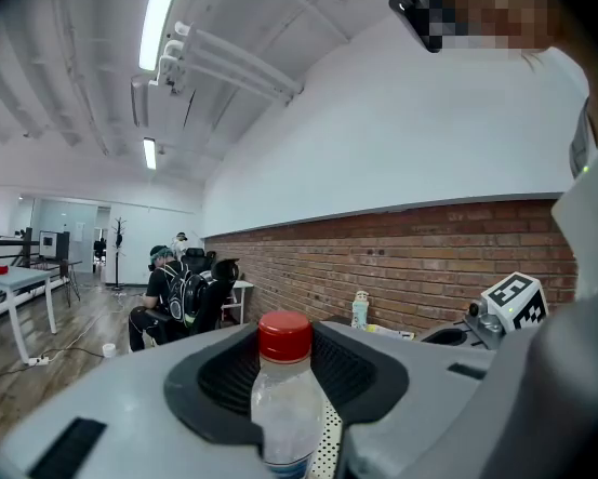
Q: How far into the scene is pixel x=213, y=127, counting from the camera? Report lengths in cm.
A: 223.2cm
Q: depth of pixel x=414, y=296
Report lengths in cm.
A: 75.4cm
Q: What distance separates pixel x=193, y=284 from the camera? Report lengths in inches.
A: 41.6in
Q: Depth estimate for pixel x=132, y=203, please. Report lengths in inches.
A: 113.1in
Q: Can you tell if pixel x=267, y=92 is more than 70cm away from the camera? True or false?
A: true
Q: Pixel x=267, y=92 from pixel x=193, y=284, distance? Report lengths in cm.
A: 195.0cm
